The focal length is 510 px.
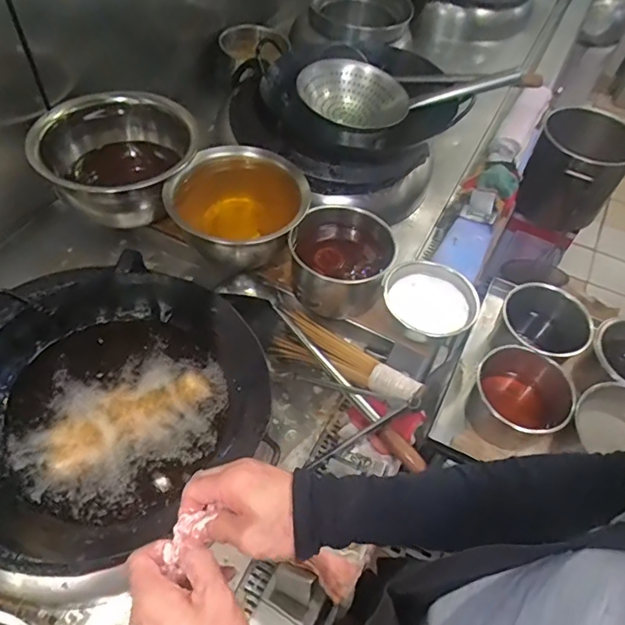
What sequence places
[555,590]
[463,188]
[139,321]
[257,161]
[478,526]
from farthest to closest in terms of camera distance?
[463,188], [257,161], [139,321], [478,526], [555,590]

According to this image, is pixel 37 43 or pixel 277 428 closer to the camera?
pixel 277 428

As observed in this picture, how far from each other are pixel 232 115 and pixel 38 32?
41.0cm

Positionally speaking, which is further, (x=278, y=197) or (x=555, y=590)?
(x=278, y=197)

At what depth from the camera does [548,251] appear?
1744 mm

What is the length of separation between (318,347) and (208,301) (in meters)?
0.208

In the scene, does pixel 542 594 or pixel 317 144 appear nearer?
pixel 542 594

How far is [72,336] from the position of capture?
33.18 inches

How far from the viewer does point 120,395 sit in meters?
0.786

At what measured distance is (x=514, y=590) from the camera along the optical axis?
13.32 inches

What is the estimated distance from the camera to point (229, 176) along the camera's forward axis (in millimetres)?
987

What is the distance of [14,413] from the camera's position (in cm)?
74.4

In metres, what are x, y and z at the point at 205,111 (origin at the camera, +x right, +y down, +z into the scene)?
(-0.297, -0.560, 1.417)

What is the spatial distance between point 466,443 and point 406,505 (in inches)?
18.00

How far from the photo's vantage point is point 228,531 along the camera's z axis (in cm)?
42.3

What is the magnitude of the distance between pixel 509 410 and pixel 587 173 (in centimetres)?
92.8

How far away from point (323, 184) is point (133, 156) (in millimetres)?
427

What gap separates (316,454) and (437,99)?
2.681 feet

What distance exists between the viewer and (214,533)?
1.421ft

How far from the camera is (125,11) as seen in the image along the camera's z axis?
3.760 feet

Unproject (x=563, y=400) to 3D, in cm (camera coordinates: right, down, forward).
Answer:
(42.2, 14.9, 85.8)

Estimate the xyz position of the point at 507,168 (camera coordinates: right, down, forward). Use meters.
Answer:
(0.438, -0.324, 1.142)

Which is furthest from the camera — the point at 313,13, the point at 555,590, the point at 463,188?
the point at 313,13
